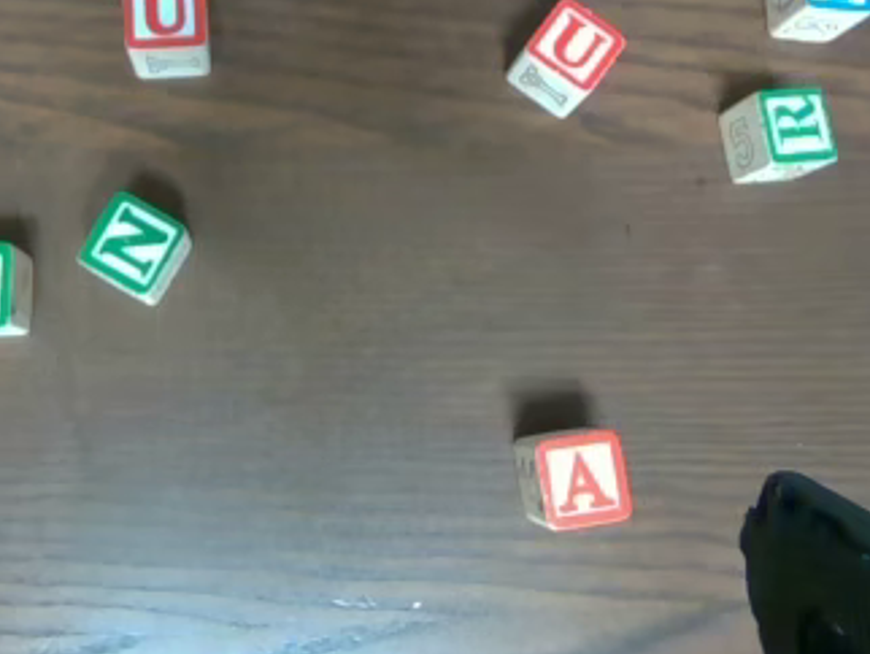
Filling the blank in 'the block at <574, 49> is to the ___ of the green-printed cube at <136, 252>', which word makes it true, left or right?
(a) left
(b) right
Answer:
b
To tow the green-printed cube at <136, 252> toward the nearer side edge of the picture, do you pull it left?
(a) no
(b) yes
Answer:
b
